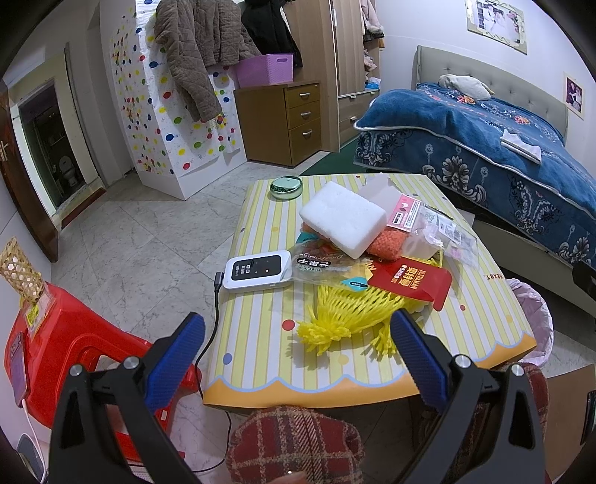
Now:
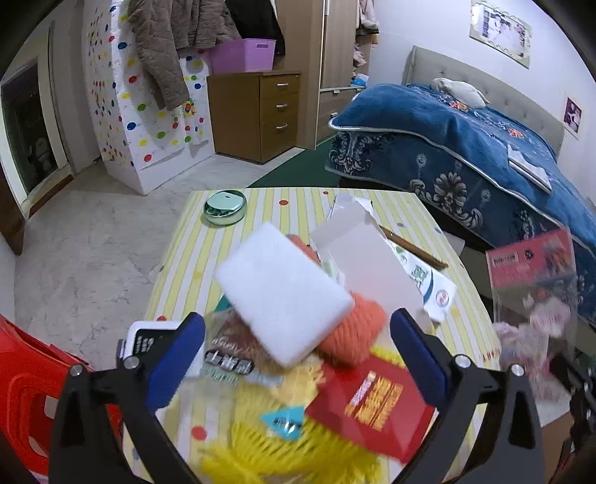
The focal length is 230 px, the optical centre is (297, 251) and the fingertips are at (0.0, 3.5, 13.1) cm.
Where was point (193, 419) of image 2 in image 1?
[283, 316]
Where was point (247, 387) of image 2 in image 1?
[329, 272]
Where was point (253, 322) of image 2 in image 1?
[331, 231]
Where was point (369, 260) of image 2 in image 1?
[394, 207]
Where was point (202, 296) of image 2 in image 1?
[281, 240]
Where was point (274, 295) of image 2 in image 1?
[342, 215]
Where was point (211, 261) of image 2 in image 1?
[283, 220]
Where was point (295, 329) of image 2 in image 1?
[356, 230]
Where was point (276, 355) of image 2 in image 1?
[346, 246]
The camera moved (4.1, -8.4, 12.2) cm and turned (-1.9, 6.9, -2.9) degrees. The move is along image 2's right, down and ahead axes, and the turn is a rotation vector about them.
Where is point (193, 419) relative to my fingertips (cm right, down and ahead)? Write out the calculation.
Same point in image 1: (283, 316)
Lens distortion: too large to triangulate
Depth ≈ 15.1 cm
Right of the camera ≈ -9.4 cm
Down from the camera ≈ 15.3 cm
Offset = (right, down, depth) - fingertips = (-9.4, 15.3, 15.1) - (0.0, 3.5, 13.1) = (-9.4, 11.8, 2.0) cm
Would the fingertips close on that exact spot? no
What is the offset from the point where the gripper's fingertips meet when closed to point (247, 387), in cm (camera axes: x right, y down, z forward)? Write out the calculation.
Same point in image 1: (329, 272)
Lens distortion: too large to triangulate
Depth ≈ 14.8 cm
Right of the camera ≈ -3.7 cm
Down from the camera ≈ 10.2 cm
Offset = (right, down, depth) - fingertips = (-3.7, 10.2, 14.8) - (0.0, 3.5, 13.1) = (-3.7, 6.7, 1.7) cm
Would the fingertips close on that exact spot? no
